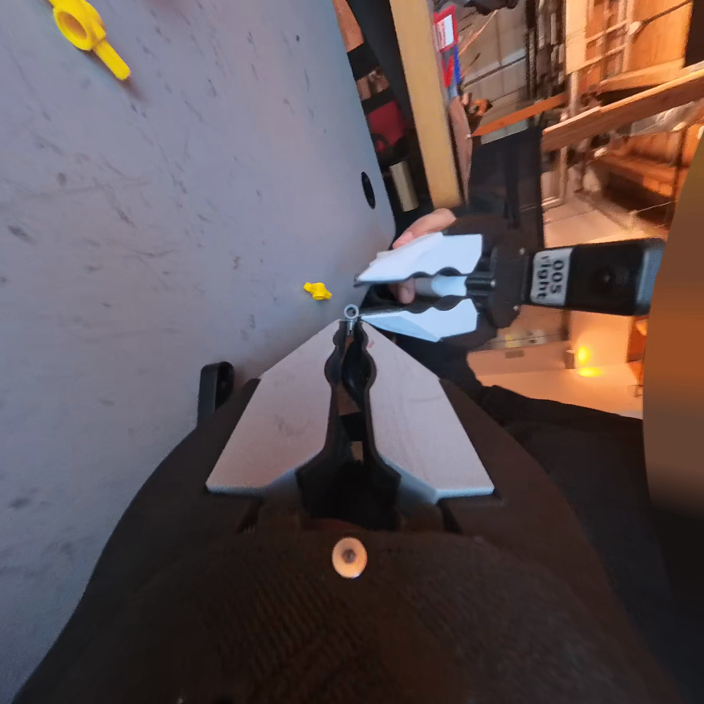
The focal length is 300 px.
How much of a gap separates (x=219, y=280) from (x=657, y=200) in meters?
6.245

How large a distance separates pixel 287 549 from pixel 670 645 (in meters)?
0.272

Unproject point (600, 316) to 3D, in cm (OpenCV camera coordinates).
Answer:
(416.7, -60.1, 496.1)

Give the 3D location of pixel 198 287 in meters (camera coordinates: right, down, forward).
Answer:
(-0.054, -0.023, 0.104)

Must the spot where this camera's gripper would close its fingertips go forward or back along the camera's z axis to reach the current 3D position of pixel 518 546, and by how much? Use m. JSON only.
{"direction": "back", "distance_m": 0.097}

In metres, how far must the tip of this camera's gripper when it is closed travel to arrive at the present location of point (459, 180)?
0.306

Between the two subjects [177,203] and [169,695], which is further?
[177,203]

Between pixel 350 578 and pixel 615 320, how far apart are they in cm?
644.6

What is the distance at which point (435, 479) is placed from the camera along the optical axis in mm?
66

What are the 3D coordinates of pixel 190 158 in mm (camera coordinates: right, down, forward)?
(-59, -71, 108)

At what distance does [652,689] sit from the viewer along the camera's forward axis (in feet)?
0.132

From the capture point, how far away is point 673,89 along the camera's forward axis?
2.378 m

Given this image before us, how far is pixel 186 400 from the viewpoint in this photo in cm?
9.4

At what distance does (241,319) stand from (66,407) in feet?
0.203

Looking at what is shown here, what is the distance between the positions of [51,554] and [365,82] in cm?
64.7

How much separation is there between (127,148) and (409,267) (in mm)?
128

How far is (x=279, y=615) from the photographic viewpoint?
4.4 cm

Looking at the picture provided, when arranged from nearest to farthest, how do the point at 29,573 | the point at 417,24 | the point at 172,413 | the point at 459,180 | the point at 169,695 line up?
1. the point at 169,695
2. the point at 29,573
3. the point at 172,413
4. the point at 417,24
5. the point at 459,180

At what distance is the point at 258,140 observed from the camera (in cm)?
14.6

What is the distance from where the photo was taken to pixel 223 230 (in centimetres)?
11.7

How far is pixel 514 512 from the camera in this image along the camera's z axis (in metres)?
0.060

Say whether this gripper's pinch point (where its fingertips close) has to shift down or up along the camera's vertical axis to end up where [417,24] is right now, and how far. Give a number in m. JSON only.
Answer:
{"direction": "up", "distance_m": 0.285}

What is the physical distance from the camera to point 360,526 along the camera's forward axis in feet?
0.794

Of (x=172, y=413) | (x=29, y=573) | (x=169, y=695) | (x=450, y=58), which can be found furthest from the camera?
(x=450, y=58)

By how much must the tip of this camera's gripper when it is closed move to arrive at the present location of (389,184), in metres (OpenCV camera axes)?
(0.063, -0.263, 0.337)

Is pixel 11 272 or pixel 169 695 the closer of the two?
pixel 169 695
